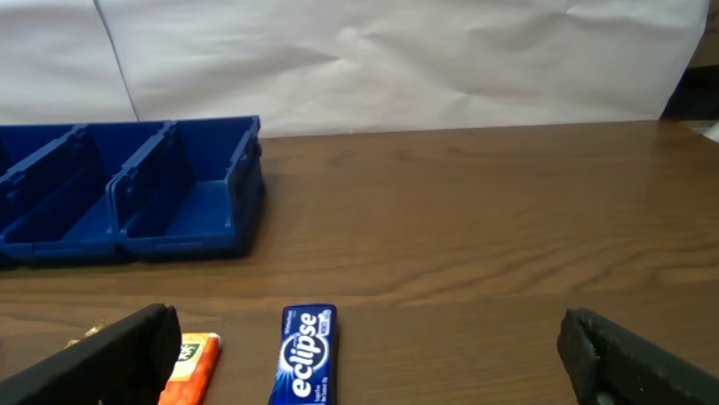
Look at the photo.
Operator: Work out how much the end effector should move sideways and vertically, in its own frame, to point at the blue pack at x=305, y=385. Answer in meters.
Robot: The gripper should go 0.043 m to the left and 0.149 m down.
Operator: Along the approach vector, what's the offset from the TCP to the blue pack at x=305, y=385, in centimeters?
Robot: About 8.5 cm.
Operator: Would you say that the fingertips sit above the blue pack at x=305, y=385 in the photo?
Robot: Yes.
